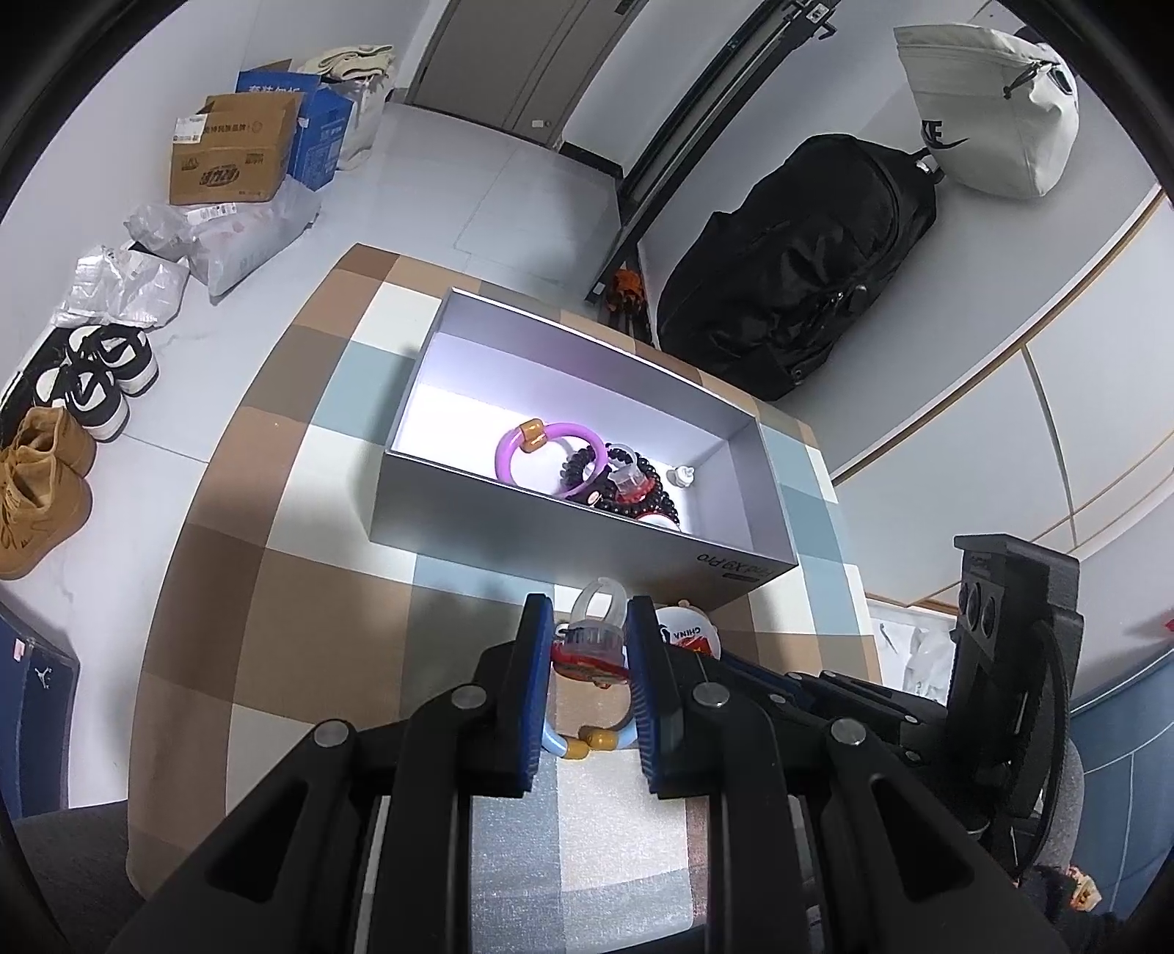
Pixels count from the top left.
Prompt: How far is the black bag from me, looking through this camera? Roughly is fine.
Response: 443 mm.

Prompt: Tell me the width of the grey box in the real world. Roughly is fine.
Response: 114 mm.

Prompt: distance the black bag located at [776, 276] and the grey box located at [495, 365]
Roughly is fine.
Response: 400 mm.

